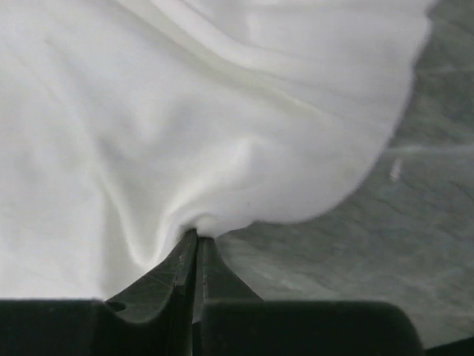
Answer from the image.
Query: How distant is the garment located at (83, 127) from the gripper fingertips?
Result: 6.7 centimeters.
